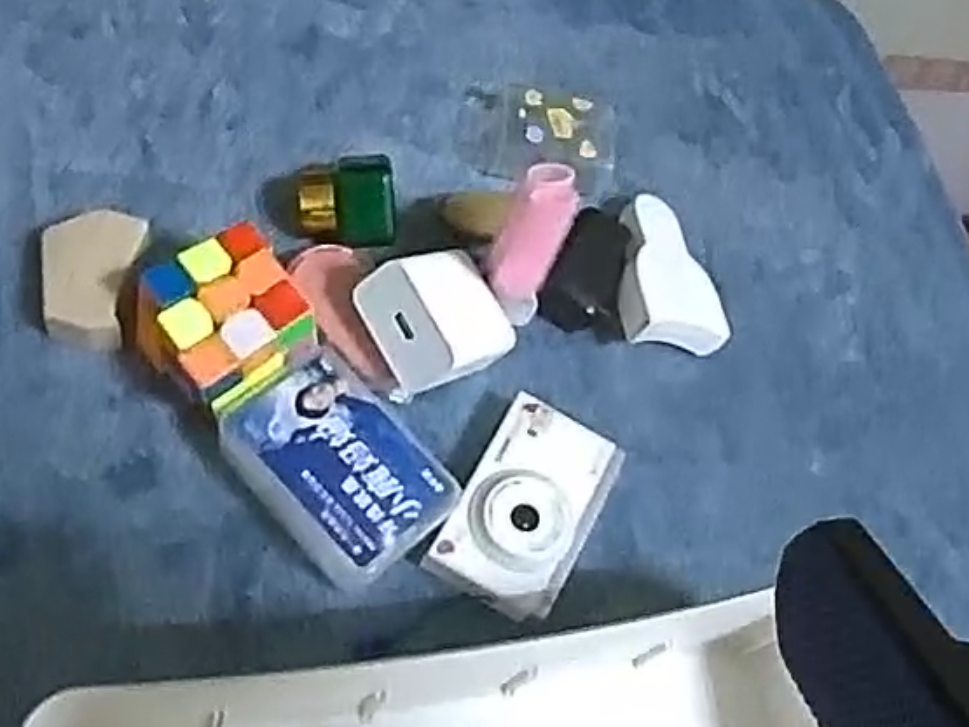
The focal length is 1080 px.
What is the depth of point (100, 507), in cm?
42.1
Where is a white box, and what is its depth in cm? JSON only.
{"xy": [432, 320], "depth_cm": 43.8}
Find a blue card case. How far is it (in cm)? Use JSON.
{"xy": [343, 469], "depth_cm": 41.3}
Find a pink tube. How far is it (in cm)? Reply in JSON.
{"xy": [535, 222], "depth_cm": 43.6}
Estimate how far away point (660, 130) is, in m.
0.582
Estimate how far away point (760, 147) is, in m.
0.589
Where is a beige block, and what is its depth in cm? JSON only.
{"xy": [84, 273], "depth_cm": 45.4}
